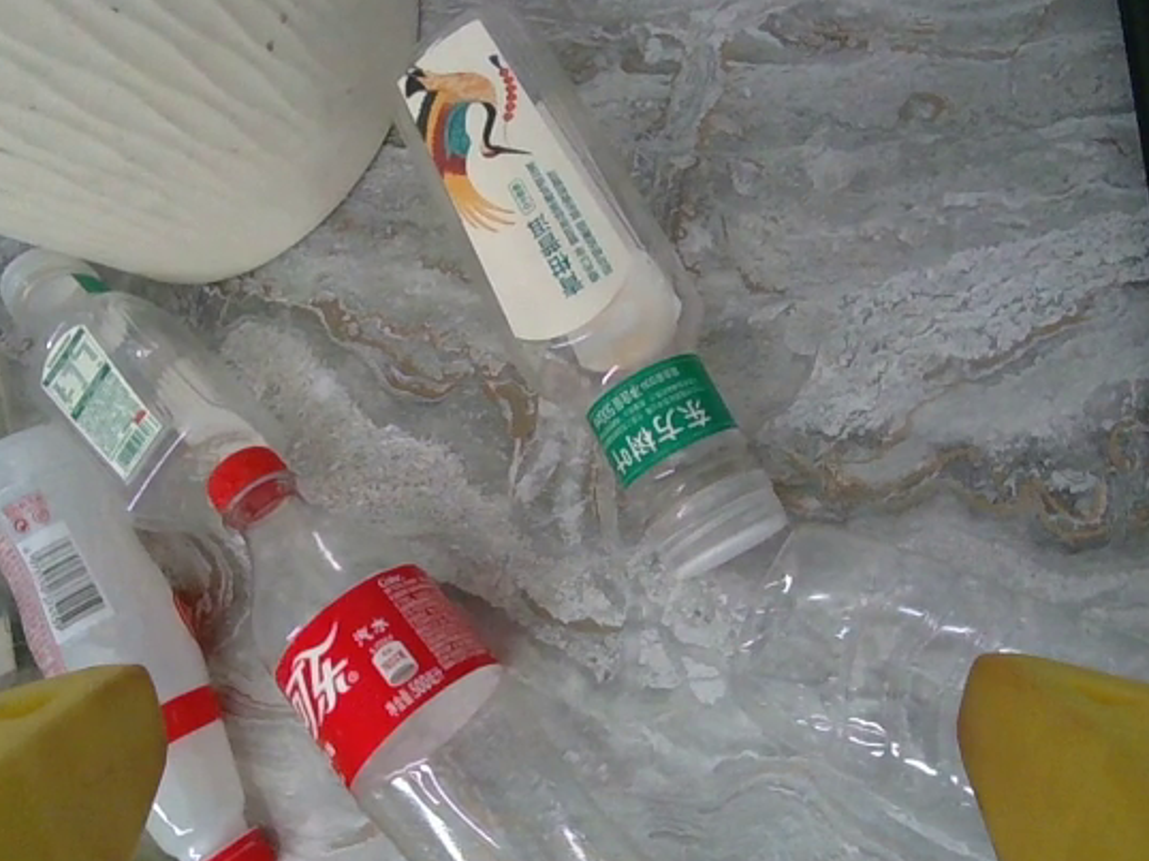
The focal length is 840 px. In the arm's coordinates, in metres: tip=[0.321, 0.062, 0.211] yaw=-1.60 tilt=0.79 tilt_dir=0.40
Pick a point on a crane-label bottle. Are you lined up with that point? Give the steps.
Crane-label bottle: pixel (584, 280)
Going straight down, the gripper lands at: (799, 638)
Offset right in the image: about -0.045 m
Offset up in the image: about 0.106 m
Image right, in the arm's axes = (cos(yaw), sin(yaw)) = (cos(-1.60), sin(-1.60)) = (-0.029, -1.000)
Image up, in the arm's axes = (-sin(yaw), cos(yaw)) = (1.000, -0.029)
Move = offset right * image right + offset up * image up = -0.045 * (-0.029, -1.000) + 0.106 * (1.000, -0.029) = (0.107, 0.042) m
Goal = tip + move = (0.321, 0.062) + (0.107, 0.042) = (0.428, 0.104) m
Length of the move = sqrt(0.107^2 + 0.042^2) = 0.115 m
Lined up (within 0.02 m)? 0.115 >= 0.02, so no
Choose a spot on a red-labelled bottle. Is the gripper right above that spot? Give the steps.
Red-labelled bottle: pixel (385, 674)
Going straight down, the gripper lands at: (799, 638)
Offset right in the image: about -0.117 m
Offset up in the image: about -0.008 m
Image right, in the arm's axes = (cos(yaw), sin(yaw)) = (cos(-1.60), sin(-1.60)) = (-0.029, -1.000)
Image up, in the arm's axes = (-sin(yaw), cos(yaw)) = (1.000, -0.029)
Move = offset right * image right + offset up * image up = -0.117 * (-0.029, -1.000) + (-0.008) * (1.000, -0.029) = (-0.005, 0.117) m
Goal = tip + move = (0.321, 0.062) + (-0.005, 0.117) = (0.316, 0.179) m
Length of the move = sqrt((-0.005)^2 + 0.117^2) = 0.117 m
Lined up (within 0.02 m)? 0.117 >= 0.02, so no
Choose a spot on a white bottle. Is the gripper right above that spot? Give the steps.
White bottle: pixel (84, 601)
Going straight down, the gripper lands at: (799, 638)
Offset right in the image: about -0.260 m
Offset up in the image: about 0.015 m
Image right, in the arm's axes = (cos(yaw), sin(yaw)) = (cos(-1.60), sin(-1.60)) = (-0.029, -1.000)
Image up, in the arm's axes = (-sin(yaw), cos(yaw)) = (1.000, -0.029)
Move = offset right * image right + offset up * image up = -0.260 * (-0.029, -1.000) + 0.015 * (1.000, -0.029) = (0.023, 0.260) m
Goal = tip + move = (0.321, 0.062) + (0.023, 0.260) = (0.344, 0.322) m
Length of the move = sqrt(0.023^2 + 0.260^2) = 0.261 m
Lined up (within 0.02 m)? 0.261 >= 0.02, so no
